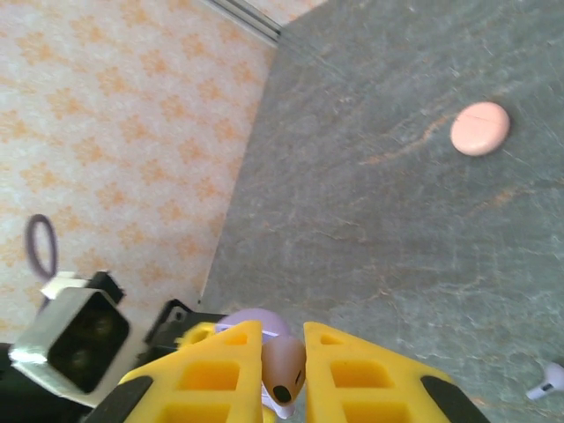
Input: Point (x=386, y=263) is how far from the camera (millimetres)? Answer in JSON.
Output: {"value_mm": 377}
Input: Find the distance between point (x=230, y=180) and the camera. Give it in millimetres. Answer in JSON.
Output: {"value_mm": 832}
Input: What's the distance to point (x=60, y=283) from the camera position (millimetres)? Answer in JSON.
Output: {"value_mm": 205}
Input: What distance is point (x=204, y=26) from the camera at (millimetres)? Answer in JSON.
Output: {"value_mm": 748}
